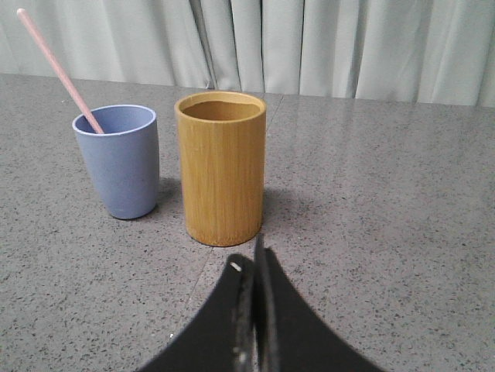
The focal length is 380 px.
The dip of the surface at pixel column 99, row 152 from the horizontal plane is 85 degrees.
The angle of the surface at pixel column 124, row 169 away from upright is 5 degrees.
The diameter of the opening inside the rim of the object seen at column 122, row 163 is 7.1 centimeters.
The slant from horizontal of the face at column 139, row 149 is 86 degrees.
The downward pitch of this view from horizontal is 32 degrees.
